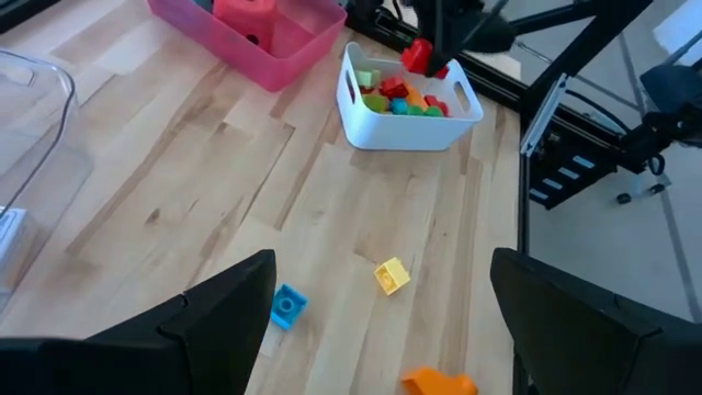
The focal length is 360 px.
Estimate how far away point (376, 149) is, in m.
0.525
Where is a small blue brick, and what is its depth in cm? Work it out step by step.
Pixel: (289, 300)
Endpoints: (275, 321), (296, 291)
Size in the image = sqrt((296 - 275)^2 + (321 - 291)^2) = 37 px
Actual size: about 3.6 cm
Depth = focal length * actual size / size in the image = 360 * 3.6 / 37 = 35.0 cm
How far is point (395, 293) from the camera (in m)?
0.421
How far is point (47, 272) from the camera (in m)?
0.323
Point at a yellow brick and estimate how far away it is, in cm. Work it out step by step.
Pixel: (391, 273)
Endpoints: (384, 263), (399, 287)
Size in the image = sqrt((399 - 384)^2 + (287 - 263)^2) = 28 px
Actual size: about 3.1 cm
Depth = focal length * actual size / size in the image = 360 * 3.1 / 28 = 39.9 cm
